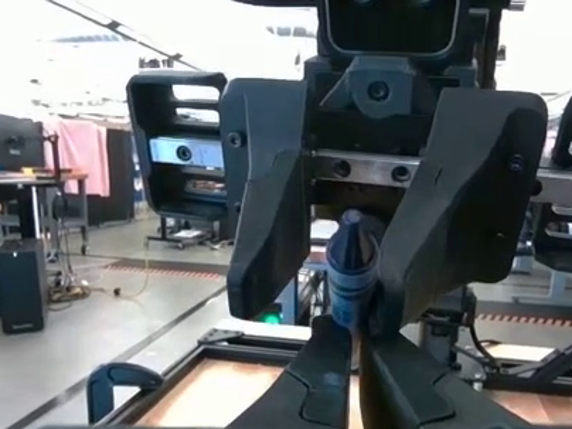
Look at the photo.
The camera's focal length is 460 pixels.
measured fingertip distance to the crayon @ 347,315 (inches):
0.7
